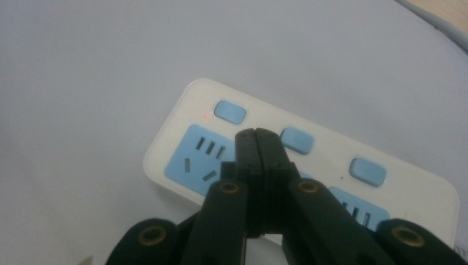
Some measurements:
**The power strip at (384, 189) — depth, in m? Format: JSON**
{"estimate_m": 0.131}

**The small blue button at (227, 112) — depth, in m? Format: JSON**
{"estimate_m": 0.145}

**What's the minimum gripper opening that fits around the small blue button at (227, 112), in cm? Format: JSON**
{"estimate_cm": 1.1}

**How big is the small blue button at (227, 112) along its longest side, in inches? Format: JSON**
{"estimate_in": 0.7}

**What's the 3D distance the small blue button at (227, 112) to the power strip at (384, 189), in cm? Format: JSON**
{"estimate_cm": 9.8}

